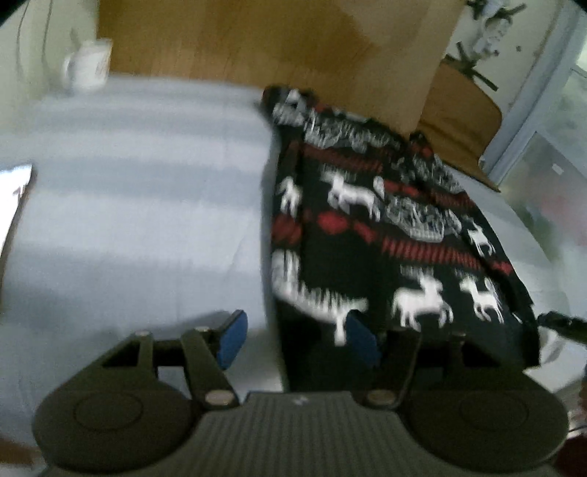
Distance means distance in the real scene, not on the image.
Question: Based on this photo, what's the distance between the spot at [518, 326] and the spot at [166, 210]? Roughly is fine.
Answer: 0.40 meters

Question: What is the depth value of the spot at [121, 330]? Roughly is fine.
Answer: 0.13 meters

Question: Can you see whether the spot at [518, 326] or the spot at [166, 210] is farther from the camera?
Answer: the spot at [518, 326]

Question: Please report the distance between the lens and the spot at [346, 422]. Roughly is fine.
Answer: 0.05 meters

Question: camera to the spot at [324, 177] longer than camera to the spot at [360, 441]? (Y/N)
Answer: Y

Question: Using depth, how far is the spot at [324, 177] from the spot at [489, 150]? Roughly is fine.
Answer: 0.79 meters

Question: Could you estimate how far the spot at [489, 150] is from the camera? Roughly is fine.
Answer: 0.72 meters

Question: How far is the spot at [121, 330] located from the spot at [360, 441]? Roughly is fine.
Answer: 0.14 meters

